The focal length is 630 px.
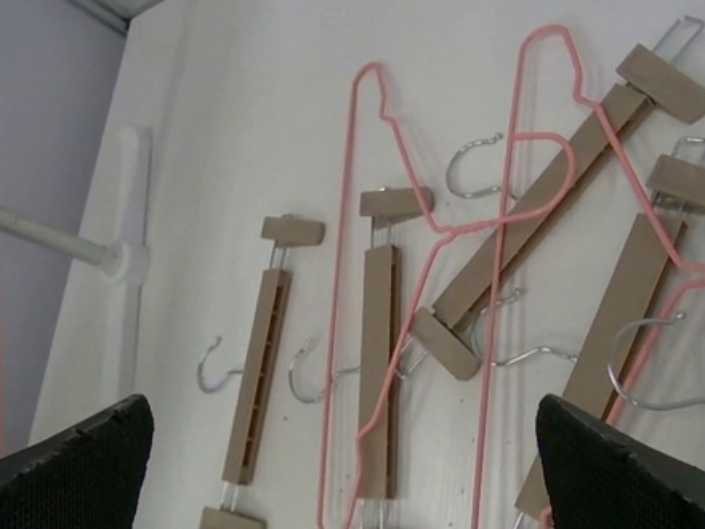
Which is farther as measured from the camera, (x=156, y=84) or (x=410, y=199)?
(x=156, y=84)

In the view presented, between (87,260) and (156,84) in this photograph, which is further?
(156,84)

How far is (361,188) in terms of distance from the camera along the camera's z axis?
0.538m

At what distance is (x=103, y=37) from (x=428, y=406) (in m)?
0.828

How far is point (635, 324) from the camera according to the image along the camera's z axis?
0.335 meters

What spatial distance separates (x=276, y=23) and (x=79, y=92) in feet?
1.330

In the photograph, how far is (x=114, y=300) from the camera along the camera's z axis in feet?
2.311

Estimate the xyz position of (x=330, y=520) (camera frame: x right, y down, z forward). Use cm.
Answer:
(-1.6, 19.0, 45.2)

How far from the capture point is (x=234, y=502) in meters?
0.519

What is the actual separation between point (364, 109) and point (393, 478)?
31.7 centimetres

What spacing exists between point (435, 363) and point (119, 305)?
41.0cm

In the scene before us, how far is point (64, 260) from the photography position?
90.9cm

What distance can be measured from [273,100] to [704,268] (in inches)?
18.05

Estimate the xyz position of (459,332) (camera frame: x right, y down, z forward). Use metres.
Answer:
(0.073, 0.047, 0.427)

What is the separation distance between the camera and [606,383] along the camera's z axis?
0.345 metres

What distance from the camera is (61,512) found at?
0.100 metres

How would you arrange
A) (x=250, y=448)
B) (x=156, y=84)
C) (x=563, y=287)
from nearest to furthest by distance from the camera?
(x=563, y=287) → (x=250, y=448) → (x=156, y=84)

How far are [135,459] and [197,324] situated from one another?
0.506m

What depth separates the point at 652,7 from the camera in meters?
0.419

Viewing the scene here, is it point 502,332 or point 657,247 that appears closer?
point 657,247

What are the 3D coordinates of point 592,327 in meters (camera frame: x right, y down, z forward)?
(0.140, 0.037, 0.362)

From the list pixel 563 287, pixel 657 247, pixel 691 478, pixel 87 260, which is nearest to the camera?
pixel 691 478

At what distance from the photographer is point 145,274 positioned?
71.7cm
